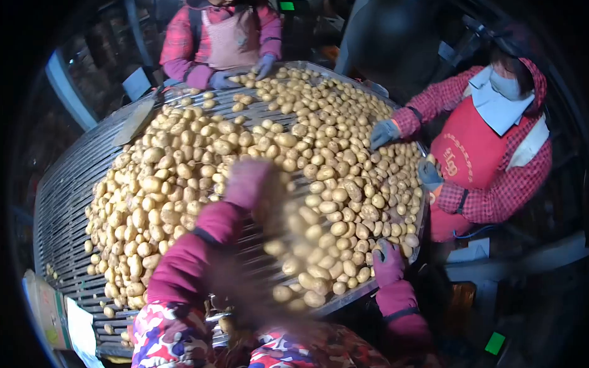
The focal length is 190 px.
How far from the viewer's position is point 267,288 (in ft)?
1.461

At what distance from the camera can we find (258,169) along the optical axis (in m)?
0.467

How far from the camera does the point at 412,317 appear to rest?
28.5 centimetres

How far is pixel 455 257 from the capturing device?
3.530ft

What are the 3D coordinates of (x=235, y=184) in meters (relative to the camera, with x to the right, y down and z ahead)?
(-0.144, -0.001, 0.456)

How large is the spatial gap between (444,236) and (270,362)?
2.934 ft

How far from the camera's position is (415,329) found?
0.867 ft

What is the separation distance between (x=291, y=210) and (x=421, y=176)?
1.476ft

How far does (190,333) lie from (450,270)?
46.59 inches

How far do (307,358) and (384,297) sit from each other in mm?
320

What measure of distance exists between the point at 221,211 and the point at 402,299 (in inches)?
17.86

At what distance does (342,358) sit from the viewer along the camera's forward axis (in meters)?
0.166

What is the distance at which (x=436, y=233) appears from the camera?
2.216 feet

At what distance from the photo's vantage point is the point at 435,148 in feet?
2.112

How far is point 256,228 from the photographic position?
1.683ft

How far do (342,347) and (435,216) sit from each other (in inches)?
26.83

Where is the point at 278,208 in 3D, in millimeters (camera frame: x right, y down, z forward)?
(-45, 67, 528)

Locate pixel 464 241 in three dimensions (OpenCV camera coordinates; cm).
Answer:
(164.5, 50.3, 125.0)
